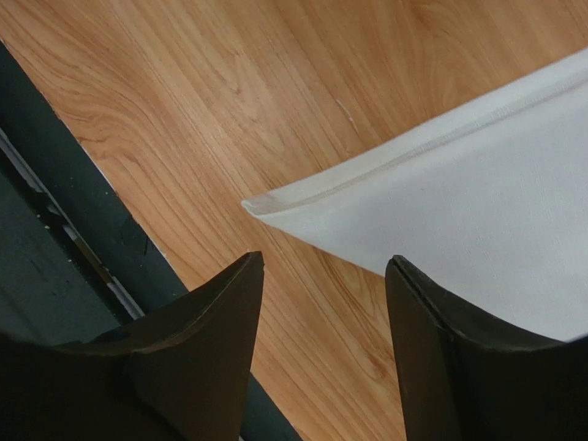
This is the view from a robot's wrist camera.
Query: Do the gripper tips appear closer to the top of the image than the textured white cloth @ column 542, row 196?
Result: No
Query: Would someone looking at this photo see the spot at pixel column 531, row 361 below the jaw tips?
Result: Yes
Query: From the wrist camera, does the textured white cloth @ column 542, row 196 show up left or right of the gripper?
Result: Right
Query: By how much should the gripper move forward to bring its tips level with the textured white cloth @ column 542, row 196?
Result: 5.1 cm
